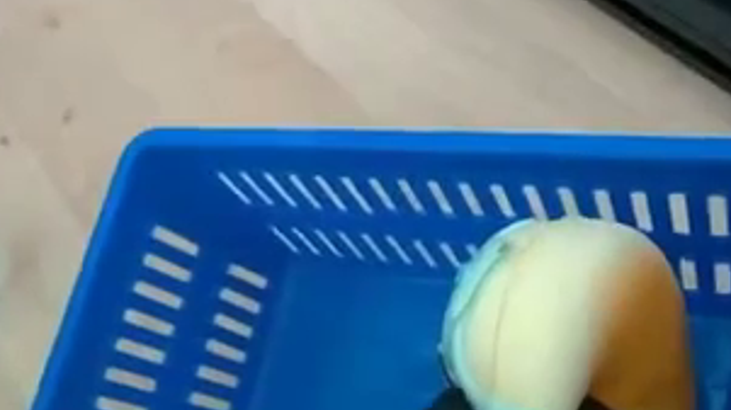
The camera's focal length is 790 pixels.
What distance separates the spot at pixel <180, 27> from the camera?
29.3cm
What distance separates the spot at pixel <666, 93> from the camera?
19.3cm
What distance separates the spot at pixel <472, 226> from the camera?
17.2cm
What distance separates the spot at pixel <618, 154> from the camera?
13.1cm
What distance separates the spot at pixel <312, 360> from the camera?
20.7cm
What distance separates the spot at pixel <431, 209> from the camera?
17.1cm
